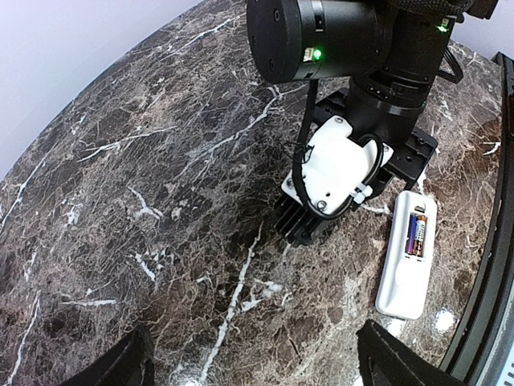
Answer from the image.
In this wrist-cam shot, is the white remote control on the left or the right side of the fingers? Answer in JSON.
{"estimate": "right"}
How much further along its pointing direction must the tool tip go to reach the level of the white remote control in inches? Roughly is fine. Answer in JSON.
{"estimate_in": 4}
